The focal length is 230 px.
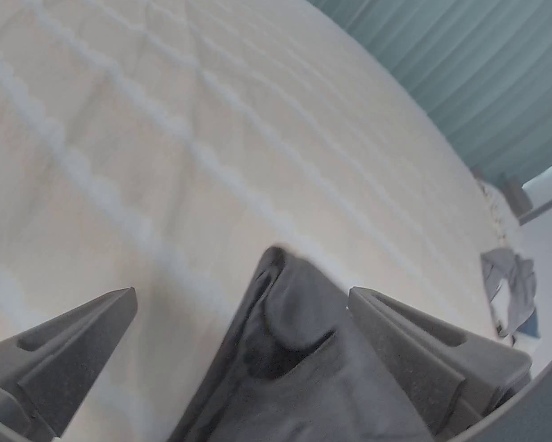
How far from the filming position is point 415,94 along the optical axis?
122.4cm

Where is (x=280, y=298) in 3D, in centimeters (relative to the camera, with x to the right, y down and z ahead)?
(0.4, 5.2, 15.7)

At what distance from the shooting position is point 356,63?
0.600 meters

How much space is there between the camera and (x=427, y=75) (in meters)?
1.115

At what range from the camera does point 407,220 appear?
326 mm

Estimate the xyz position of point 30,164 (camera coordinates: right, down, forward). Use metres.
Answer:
(-0.144, -0.027, 0.087)

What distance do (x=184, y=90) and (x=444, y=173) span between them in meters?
0.749

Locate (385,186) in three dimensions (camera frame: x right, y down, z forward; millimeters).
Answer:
(161, -46, 326)

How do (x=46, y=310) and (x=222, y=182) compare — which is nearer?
(x=46, y=310)

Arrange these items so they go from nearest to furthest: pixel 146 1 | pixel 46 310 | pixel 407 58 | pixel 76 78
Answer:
pixel 46 310
pixel 76 78
pixel 146 1
pixel 407 58

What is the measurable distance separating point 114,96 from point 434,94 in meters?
1.672

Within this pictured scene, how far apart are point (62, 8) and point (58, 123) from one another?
0.186 m

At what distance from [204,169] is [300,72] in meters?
0.277

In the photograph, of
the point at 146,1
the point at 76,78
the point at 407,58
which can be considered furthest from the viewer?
the point at 407,58

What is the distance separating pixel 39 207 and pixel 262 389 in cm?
16.6

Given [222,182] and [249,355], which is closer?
[249,355]

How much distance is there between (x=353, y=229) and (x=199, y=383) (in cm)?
19.4

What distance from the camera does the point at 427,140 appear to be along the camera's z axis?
2.200 feet

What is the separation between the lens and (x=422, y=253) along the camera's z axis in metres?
0.320

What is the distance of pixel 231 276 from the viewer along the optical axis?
148 millimetres

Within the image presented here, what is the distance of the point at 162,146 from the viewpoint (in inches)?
5.86

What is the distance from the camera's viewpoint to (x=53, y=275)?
0.086 m
